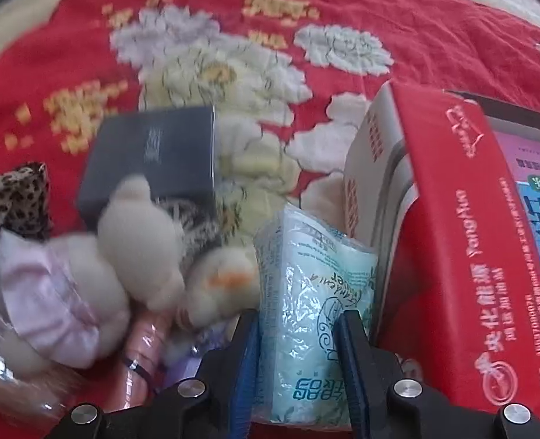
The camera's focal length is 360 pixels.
[INFO] measured depth of the surface at x=412, y=319: 12cm
[INFO] sensor-to-surface at x=256, y=285 distance: 17cm
[INFO] the surface at x=299, y=300 vs the surface at x=498, y=20 nearer: The surface at x=299, y=300
[INFO] less depth (the surface at x=390, y=131 vs the surface at x=31, y=322): The surface at x=31, y=322
[INFO] viewer distance to the surface at x=533, y=242: 13cm
[INFO] the surface at x=390, y=131 ↔ the surface at x=412, y=319 distance: 9cm
[INFO] the surface at x=299, y=300 distance from the surface at x=533, y=242: 11cm
